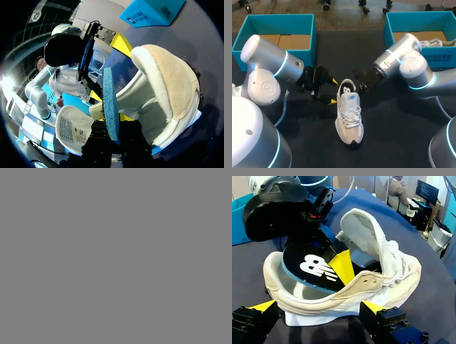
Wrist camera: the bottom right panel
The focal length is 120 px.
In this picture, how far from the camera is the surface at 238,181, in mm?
1079 mm.

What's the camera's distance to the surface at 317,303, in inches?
4.6 in.

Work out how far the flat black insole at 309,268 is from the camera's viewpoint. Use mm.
120 mm.

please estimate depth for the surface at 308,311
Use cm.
11.9 cm.

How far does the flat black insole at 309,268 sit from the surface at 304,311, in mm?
51 mm.

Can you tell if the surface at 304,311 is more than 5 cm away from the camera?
Yes.

